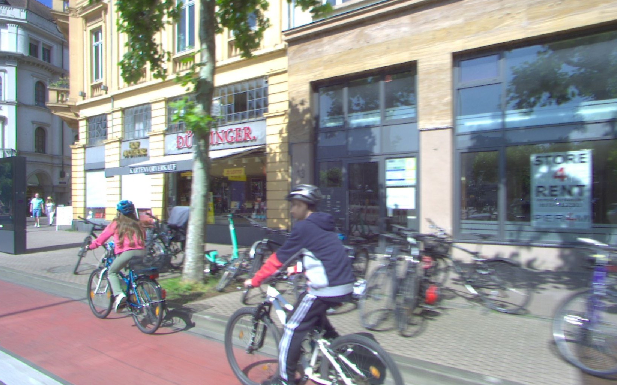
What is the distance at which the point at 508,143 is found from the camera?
303 inches

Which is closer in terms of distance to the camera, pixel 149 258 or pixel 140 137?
pixel 149 258

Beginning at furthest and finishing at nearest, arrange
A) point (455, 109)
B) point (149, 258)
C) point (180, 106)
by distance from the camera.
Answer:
point (455, 109) > point (180, 106) > point (149, 258)

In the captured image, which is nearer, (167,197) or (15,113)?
(167,197)

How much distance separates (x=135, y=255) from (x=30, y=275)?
476 cm

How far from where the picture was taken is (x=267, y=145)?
11.4m

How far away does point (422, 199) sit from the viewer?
8.47 meters

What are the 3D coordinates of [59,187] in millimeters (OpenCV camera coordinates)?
(-23019, -424, 35255)

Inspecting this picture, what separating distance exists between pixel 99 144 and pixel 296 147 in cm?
1124

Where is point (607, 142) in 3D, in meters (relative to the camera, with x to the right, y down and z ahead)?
(5.72, -0.91, 6.78)

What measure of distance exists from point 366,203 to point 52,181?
32.7m

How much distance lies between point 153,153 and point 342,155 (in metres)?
8.23

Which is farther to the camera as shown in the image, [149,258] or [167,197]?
[167,197]

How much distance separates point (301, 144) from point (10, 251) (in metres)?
8.55

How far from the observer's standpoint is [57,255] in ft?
32.0

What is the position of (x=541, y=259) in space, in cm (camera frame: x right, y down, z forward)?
(471, 131, 722)

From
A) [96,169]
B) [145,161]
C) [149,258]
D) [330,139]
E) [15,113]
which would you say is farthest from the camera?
[15,113]

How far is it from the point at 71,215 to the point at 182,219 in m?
13.9

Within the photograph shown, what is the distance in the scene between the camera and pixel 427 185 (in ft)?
27.6

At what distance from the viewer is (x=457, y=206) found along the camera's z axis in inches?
324

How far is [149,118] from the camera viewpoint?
1573cm

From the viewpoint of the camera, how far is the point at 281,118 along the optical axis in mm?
11029

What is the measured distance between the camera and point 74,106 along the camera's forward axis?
1791 centimetres
